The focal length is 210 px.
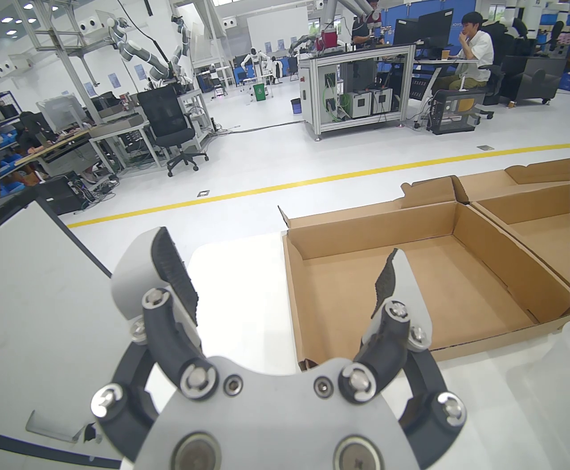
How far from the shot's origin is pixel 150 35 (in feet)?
10.486

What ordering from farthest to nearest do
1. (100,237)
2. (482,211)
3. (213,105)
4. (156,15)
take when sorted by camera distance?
(213,105) > (156,15) > (100,237) > (482,211)

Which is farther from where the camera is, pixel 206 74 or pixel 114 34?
pixel 206 74

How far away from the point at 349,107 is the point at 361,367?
3342 millimetres

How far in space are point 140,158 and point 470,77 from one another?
503.3 cm

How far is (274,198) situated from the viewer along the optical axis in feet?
6.561

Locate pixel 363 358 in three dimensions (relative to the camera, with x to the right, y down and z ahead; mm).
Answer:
(29, 41, 72)

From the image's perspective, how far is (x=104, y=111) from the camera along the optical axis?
10.523ft

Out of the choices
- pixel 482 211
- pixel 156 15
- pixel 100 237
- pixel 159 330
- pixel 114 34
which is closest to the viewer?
pixel 159 330

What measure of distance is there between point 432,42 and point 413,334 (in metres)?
3.498

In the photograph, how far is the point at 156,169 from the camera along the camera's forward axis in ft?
10.464

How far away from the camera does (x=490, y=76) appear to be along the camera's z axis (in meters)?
2.454

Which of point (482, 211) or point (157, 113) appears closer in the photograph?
point (482, 211)

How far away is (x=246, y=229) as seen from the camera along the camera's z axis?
1.715 meters

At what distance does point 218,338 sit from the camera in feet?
1.075

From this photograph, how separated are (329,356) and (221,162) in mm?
3080

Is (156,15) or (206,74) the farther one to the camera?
(206,74)

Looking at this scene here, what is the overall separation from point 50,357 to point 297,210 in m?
1.625

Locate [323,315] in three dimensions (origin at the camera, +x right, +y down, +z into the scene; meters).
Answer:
(0.067, 0.115, 0.315)

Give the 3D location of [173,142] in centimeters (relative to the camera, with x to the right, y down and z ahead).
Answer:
(-138.6, -126.0, 275.7)

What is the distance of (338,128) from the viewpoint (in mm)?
2853

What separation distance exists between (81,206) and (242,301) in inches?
133.78

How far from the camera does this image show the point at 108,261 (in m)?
1.720
